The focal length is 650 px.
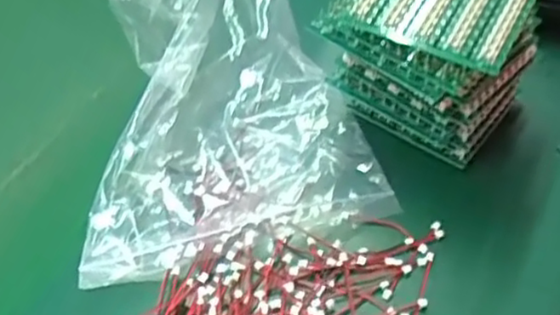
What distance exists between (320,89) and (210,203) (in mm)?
105

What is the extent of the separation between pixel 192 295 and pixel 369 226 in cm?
10.6

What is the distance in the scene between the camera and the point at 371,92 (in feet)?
1.288

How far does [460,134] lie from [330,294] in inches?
4.91

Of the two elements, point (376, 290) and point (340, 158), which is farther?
point (340, 158)

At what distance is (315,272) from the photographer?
353 millimetres

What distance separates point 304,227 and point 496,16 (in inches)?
6.16

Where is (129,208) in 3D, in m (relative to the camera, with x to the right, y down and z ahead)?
(-0.082, 0.029, 0.382)

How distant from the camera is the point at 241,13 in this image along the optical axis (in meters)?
0.426

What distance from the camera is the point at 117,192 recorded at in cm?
38.4

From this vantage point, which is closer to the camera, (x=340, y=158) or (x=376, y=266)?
(x=376, y=266)

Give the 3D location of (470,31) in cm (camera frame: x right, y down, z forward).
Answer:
(9.7, -6.5, 32.6)

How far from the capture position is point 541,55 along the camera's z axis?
1.479 feet

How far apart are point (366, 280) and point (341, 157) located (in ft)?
0.288

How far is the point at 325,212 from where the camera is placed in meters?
0.380

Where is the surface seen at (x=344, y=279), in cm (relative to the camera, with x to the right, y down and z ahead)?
(3.5, 6.7, 35.3)

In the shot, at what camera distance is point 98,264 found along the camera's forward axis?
1.200 feet

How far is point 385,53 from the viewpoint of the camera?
13.67 inches

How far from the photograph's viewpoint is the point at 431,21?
33.3 centimetres

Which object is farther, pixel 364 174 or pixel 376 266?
pixel 364 174

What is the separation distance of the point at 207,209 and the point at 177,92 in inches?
2.88
